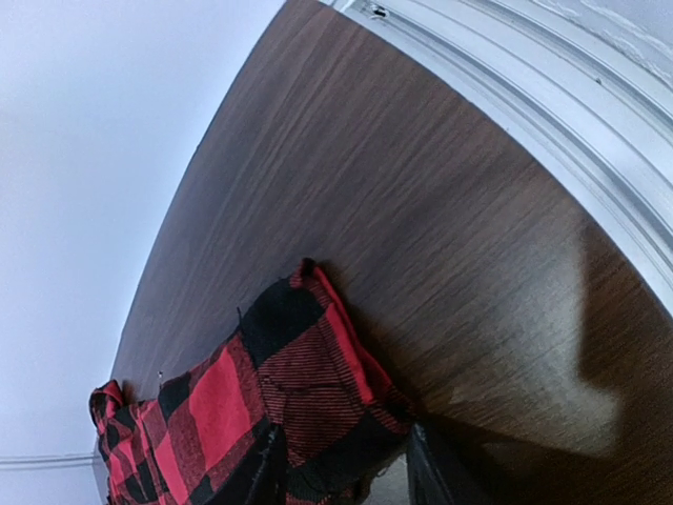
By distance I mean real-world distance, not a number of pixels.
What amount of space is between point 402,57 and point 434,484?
0.13m

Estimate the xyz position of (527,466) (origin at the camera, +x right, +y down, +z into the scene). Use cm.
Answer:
(4.7, 5.5, 7.1)

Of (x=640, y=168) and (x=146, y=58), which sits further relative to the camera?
(x=146, y=58)

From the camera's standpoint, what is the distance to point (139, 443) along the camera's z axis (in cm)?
26.7

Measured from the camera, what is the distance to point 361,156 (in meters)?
0.12

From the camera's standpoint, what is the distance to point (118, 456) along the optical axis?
30.9 cm

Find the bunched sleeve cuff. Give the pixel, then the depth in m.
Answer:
(315,368), 0.110 m

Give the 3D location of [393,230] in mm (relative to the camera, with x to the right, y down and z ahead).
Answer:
(16, -6, 109)

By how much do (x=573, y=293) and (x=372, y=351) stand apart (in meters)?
0.06

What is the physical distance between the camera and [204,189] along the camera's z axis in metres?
0.21

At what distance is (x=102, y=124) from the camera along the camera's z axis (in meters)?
0.21

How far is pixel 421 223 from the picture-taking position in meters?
0.10

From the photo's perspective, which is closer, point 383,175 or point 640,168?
point 640,168

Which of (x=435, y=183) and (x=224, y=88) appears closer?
(x=435, y=183)

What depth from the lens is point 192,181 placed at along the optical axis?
8.74 inches

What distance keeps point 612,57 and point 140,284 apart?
351 mm

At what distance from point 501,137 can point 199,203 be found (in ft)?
0.59

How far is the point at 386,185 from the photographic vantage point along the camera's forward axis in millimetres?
112
